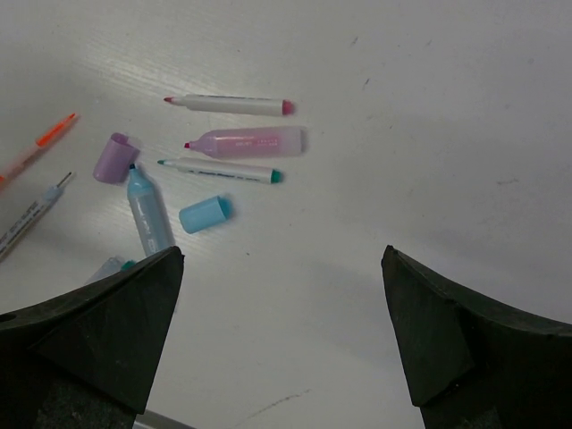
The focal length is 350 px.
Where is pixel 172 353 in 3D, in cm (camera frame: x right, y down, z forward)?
(-11.9, 13.9, 34.6)

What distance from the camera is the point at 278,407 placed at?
0.35m

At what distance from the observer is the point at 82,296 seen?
3.67 inches

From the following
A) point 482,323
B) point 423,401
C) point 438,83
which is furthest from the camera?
point 438,83

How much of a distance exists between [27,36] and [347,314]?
389 millimetres

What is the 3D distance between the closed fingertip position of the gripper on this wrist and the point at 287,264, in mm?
180

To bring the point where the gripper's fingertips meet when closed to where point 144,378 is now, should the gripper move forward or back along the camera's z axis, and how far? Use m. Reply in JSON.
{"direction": "back", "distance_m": 0.034}

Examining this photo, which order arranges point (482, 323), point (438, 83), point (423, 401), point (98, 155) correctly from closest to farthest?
point (482, 323)
point (423, 401)
point (438, 83)
point (98, 155)

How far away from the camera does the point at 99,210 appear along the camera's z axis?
0.33 meters

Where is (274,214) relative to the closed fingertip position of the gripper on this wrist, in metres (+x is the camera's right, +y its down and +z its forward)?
(-0.011, -0.017, 0.172)

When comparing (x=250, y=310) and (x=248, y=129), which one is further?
(x=250, y=310)

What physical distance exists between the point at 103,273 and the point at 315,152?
236mm

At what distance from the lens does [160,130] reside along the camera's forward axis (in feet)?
1.05

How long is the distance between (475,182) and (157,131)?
0.945 ft

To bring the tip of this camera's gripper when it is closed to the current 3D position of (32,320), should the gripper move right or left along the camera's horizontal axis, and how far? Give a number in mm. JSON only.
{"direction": "left", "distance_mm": 51}

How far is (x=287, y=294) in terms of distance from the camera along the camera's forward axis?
0.33m

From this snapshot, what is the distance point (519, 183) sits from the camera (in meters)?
0.30

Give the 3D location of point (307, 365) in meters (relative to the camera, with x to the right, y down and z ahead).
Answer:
(0.013, 0.148, 0.339)

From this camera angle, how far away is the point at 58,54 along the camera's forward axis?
31.7 cm

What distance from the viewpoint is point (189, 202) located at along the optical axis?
326 mm

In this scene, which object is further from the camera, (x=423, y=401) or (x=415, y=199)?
(x=415, y=199)

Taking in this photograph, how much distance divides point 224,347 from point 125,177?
0.615 ft

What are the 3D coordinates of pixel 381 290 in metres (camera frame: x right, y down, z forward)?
(0.081, 0.071, 0.324)

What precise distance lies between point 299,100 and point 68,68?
21.4cm

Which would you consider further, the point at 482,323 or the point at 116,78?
the point at 116,78

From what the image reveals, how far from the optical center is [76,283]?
343mm

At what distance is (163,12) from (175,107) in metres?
0.08
